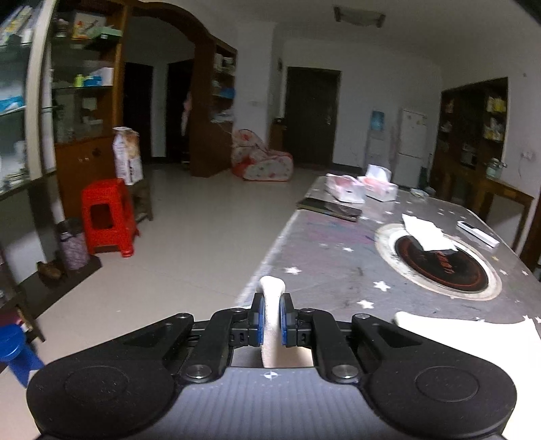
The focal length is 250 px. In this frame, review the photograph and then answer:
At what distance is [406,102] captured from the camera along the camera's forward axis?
377.6 cm

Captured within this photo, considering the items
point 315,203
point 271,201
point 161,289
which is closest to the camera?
point 315,203

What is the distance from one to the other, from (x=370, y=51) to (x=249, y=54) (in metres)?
2.329

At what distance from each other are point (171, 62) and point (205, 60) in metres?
1.389

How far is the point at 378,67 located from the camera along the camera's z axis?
366.0cm

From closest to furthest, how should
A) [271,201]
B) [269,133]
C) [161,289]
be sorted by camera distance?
[161,289] → [271,201] → [269,133]

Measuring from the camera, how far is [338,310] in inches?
12.07

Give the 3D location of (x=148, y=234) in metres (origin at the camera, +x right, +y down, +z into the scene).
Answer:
(-1.030, -0.033, 1.911)

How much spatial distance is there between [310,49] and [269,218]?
12.555 feet

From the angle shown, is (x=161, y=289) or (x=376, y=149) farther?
(x=376, y=149)

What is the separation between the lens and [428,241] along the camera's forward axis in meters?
0.514

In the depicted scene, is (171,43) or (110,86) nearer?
(110,86)

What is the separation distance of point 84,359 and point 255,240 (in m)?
1.883

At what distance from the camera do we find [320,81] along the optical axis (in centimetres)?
409.7

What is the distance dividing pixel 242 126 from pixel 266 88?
0.772 meters

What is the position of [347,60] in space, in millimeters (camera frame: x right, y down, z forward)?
(1441, -3390, 3750)

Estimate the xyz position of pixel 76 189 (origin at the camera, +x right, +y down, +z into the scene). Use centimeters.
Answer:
(-140.2, -34.9, 137.5)

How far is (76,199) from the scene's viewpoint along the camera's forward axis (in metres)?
1.378

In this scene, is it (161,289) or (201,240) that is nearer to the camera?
(161,289)

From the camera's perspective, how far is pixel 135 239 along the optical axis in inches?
71.01

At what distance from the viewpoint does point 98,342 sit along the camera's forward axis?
0.901 m

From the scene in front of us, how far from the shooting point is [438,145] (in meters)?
3.869

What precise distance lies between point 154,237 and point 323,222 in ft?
5.483
